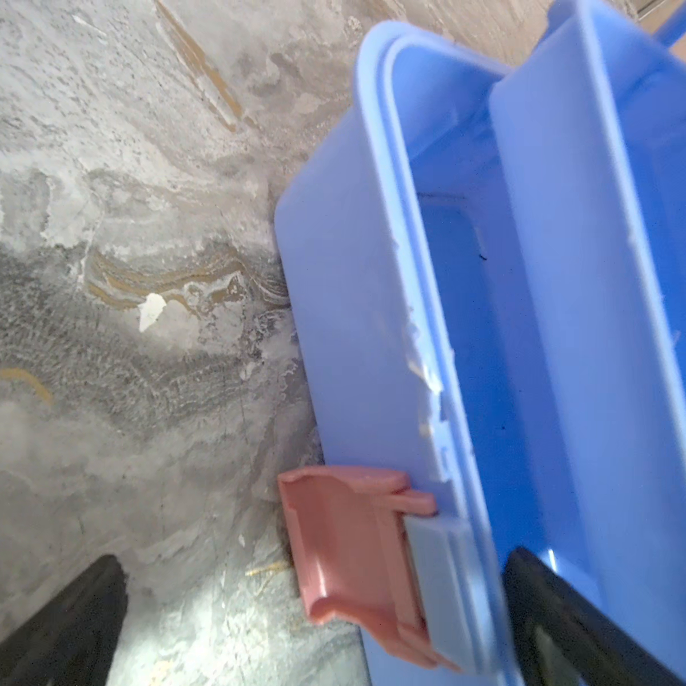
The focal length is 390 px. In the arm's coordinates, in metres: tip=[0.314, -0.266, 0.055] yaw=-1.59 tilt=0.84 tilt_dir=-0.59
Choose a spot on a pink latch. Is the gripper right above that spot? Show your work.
Pink latch: pixel (345, 546)
Going straight down, the gripper lands at: (239, 537)
Gap right in the image ≈ 0.023 m
Gap up in the image ≈ 0.000 m
Image right, in the arm's axes = (cos(yaw), sin(yaw)) = (cos(-1.59), sin(-1.59)) = (-0.019, -1.000)
Image up, in the arm's axes = (-sin(yaw), cos(yaw)) = (1.000, -0.019)
Move = gap right × image right + gap up × image up = 0.023 × (-0.019, -1.000) + 0.000 × (1.000, -0.019) = (0.000, -0.023) m
Target = tip + move = (0.314, -0.266) + (0.000, -0.023) = (0.314, -0.289) m
Distance to move = √(0.000² + (-0.023)²) = 0.023 m
Lined up (within 0.02 m)? 0.023 ≥ 0.02, so no
